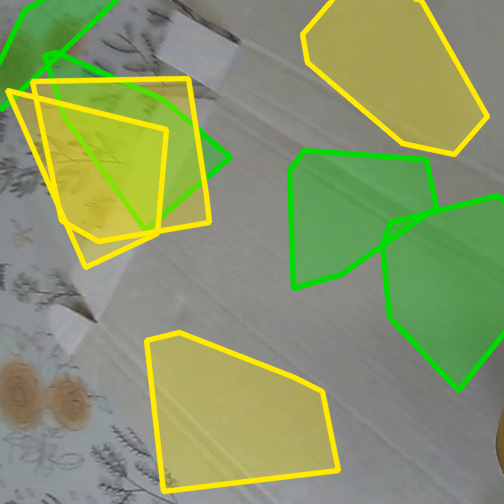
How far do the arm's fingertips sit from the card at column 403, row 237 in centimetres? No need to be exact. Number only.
13
